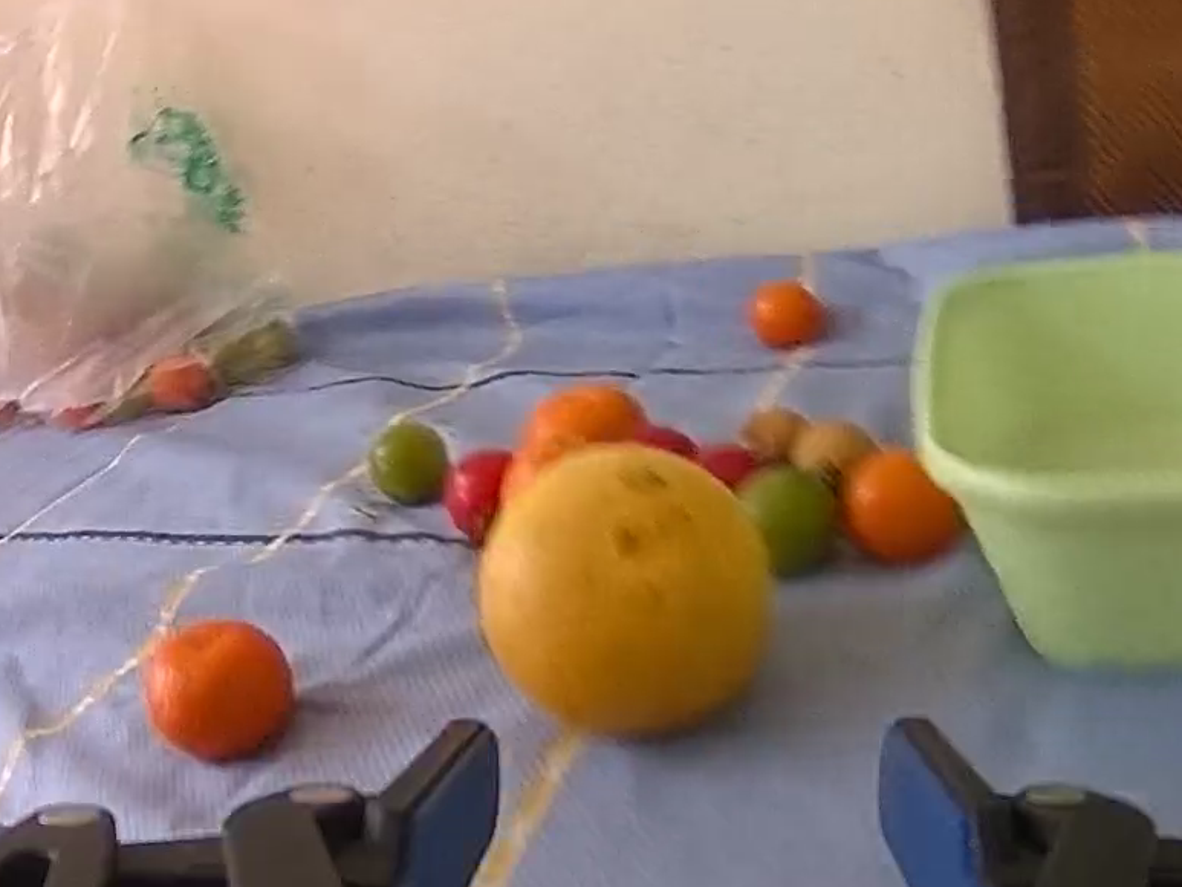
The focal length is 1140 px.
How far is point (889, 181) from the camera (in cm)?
53.5
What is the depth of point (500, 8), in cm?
54.6
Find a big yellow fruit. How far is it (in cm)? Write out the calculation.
Pixel: (618, 574)
Edge pixels: (477, 589), (769, 589)
Apparent size = 769 - 477 = 292 px
True size ≈ 6.3 cm
Depth = focal length * true size / apparent size = 1140 * 6.3 / 292 = 24.6 cm
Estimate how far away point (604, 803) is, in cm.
23.1
